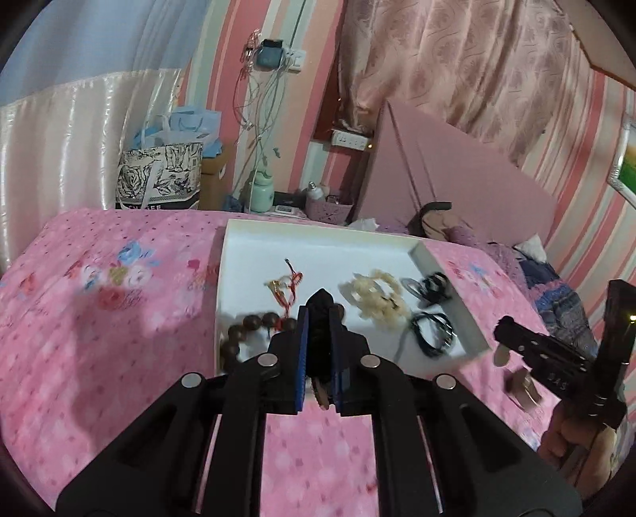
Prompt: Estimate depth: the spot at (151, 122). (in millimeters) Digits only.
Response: 652

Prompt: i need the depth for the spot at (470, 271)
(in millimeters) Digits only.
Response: 429

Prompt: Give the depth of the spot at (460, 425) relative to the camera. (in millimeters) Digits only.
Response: 42

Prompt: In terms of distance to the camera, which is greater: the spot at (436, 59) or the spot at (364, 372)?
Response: spot at (436, 59)

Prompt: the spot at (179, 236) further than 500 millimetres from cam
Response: Nope.

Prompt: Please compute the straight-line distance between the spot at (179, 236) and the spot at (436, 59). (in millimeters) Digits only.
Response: 1127

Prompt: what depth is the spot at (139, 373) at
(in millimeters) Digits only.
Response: 157

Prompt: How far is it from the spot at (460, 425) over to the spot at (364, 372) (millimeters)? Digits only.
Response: 34

